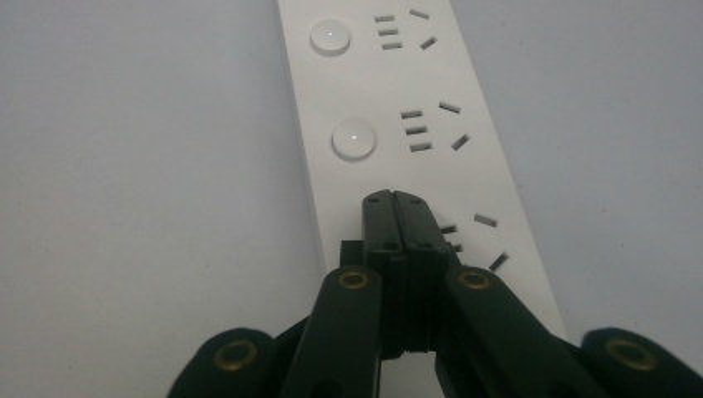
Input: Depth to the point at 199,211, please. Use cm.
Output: 14.2 cm
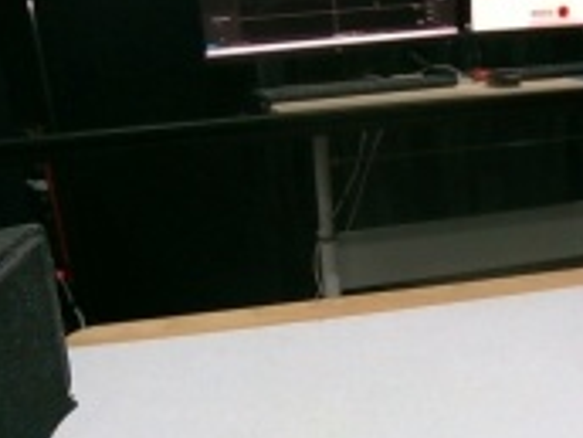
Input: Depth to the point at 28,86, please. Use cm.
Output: 208.6 cm
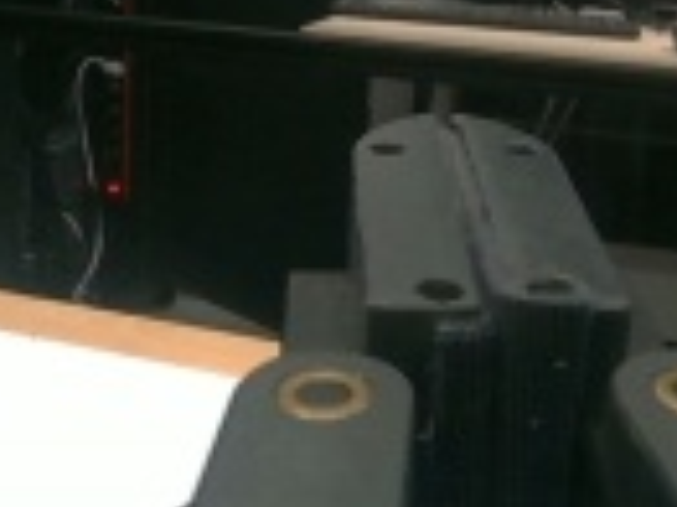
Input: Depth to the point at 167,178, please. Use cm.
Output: 234.1 cm
